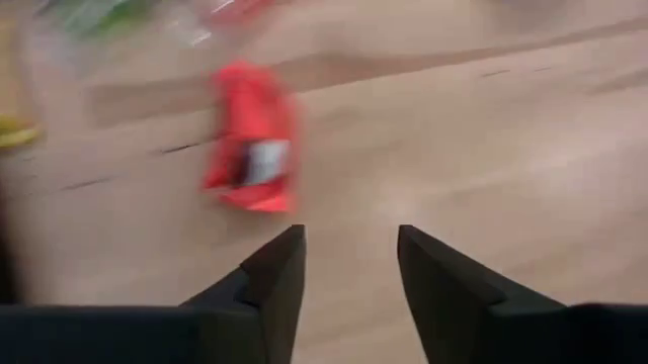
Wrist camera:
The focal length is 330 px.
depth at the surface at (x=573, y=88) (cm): 24.5
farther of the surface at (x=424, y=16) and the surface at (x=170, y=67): surface at (x=424, y=16)
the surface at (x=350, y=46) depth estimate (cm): 21.0
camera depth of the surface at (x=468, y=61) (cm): 22.7
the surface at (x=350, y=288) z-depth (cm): 20.8
